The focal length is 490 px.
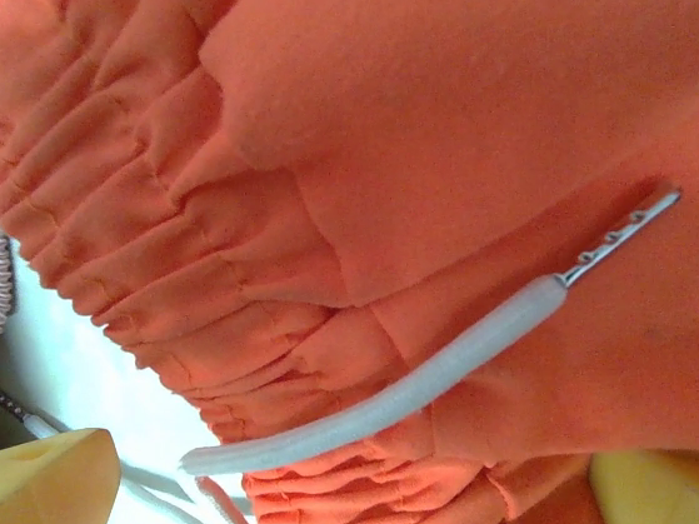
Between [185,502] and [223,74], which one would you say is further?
[185,502]

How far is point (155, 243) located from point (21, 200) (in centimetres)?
2.8

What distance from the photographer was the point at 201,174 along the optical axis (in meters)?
0.072

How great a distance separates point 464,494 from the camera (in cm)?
8.4

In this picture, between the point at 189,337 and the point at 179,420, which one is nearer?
the point at 189,337

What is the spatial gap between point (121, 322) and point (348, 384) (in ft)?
0.129

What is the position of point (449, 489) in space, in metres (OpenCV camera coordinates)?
(0.017, 0.038, 0.081)

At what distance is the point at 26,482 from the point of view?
2.73 inches

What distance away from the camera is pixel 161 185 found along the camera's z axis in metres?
0.076

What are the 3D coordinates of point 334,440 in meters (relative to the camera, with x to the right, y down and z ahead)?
(-0.002, 0.026, 0.072)

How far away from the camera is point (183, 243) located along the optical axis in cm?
7.6

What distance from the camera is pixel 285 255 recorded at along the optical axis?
0.073 meters

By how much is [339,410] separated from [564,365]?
0.035m

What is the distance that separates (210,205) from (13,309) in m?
0.117

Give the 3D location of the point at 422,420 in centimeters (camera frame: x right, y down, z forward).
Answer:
(1.1, 2.4, 7.4)

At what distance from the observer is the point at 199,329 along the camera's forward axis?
78 mm

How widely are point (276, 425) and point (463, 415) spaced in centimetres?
3.0

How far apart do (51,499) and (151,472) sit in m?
0.072

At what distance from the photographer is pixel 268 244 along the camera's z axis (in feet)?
0.239

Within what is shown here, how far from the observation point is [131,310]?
8.0cm
